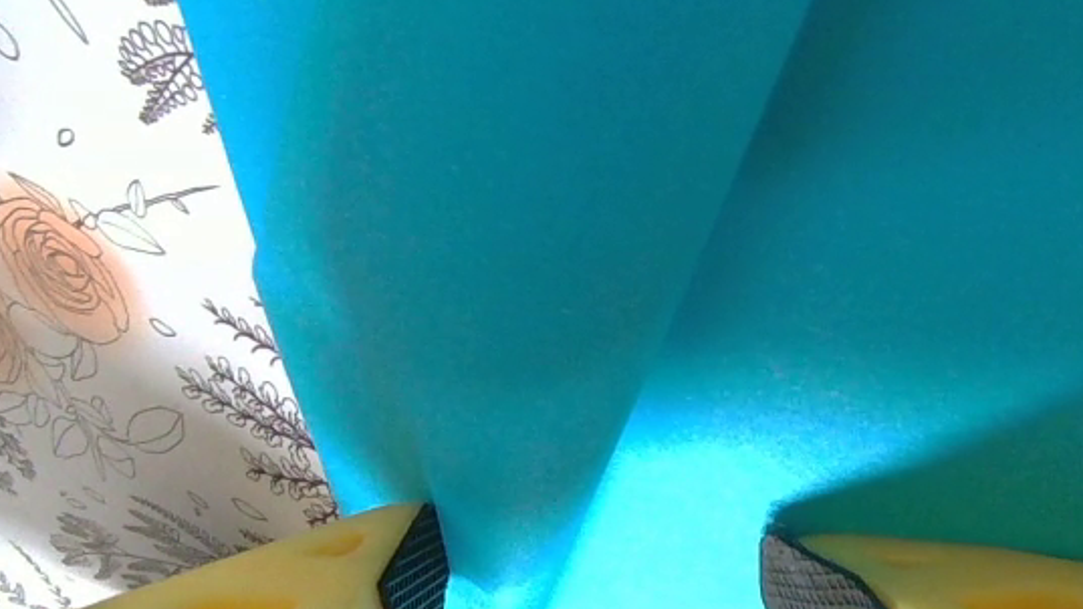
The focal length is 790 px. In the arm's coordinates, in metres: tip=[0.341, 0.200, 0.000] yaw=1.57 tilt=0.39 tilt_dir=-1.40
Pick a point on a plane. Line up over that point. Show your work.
Plane: pixel (682, 156)
Going straight down, the gripper lands at: (637, 535)
Gap right in the picture ≈ 0.005 m
Gap up in the picture ≈ 0.049 m
Picture right, in the arm's axes = (cos(yaw), sin(yaw)) = (cos(1.57), sin(1.57)) = (0.001, 1.000)
Picture up, in the arm's axes = (-sin(yaw), cos(yaw)) = (-1.000, 0.001)
Move = gap right × picture right + gap up × picture up = 0.005 × (0.001, 1.000) + 0.049 × (-1.000, 0.001) = (-0.049, 0.005) m
New position = tip + move = (0.341, 0.200) + (-0.049, 0.005) = (0.292, 0.205) m
Distance to move = √((-0.049)² + 0.005²) = 0.049 m
Lined up before the move (within 0.02 m)? 0.049 ≥ 0.02, so no
